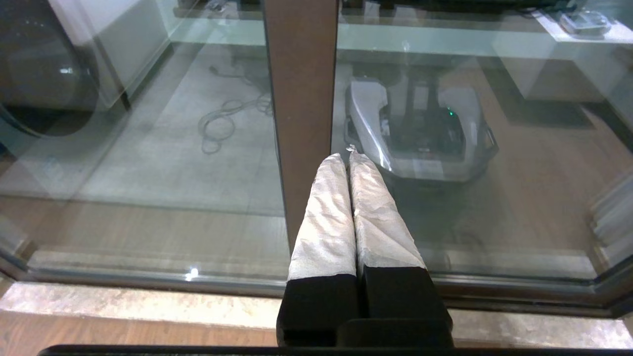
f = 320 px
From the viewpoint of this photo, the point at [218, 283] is 73 centimetres away.
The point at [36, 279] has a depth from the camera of 77 centimetres.
